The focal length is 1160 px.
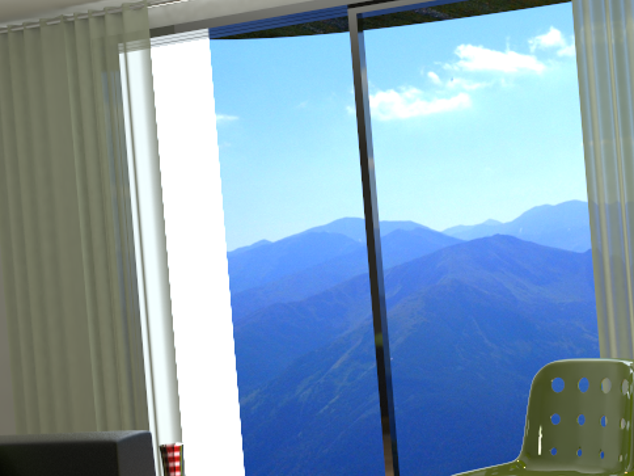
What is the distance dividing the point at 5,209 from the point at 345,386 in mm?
6157

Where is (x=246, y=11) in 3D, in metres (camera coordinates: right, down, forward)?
(-0.36, -1.15, 5.99)

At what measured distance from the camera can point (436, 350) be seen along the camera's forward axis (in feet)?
38.9

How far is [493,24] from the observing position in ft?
38.8

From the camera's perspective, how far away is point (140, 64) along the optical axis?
605 cm

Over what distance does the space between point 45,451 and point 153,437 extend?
7.81 feet

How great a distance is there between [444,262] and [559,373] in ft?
27.2

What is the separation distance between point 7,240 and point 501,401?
663 centimetres

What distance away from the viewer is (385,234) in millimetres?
11963

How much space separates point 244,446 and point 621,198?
23.5 ft

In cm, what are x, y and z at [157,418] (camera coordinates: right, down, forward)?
(-82, 93, 595)

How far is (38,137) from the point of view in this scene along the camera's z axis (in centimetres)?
624

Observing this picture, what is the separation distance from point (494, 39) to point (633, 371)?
885cm

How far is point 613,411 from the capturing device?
3.39m

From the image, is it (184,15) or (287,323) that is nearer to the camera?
(184,15)

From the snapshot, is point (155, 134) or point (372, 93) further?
point (372, 93)

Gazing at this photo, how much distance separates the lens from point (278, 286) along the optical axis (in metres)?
11.9

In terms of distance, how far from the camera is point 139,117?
6.03 metres

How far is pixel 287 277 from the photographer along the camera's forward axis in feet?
39.2

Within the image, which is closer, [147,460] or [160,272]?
[147,460]

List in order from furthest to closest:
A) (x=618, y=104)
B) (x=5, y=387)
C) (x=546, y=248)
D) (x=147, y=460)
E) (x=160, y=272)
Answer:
(x=546, y=248), (x=5, y=387), (x=160, y=272), (x=618, y=104), (x=147, y=460)

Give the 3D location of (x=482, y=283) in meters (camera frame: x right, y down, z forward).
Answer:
(1.68, 0.47, 11.76)

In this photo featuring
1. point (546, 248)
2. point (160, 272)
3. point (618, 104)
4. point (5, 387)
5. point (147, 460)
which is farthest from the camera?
point (546, 248)
